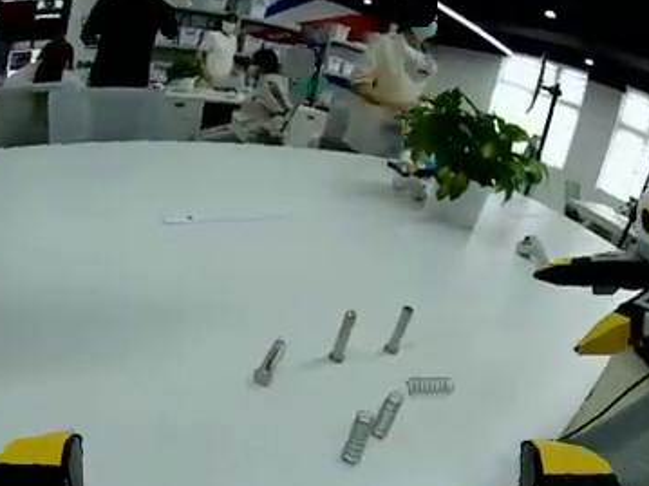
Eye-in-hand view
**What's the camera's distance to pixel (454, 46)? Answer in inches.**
238.2 inches.

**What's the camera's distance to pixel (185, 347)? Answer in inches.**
13.6 inches.

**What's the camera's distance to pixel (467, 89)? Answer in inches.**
233.2 inches.

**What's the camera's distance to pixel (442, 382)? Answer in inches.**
14.8 inches.

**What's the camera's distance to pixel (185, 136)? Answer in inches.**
113.1 inches.

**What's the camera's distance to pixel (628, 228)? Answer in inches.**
88.6 inches.

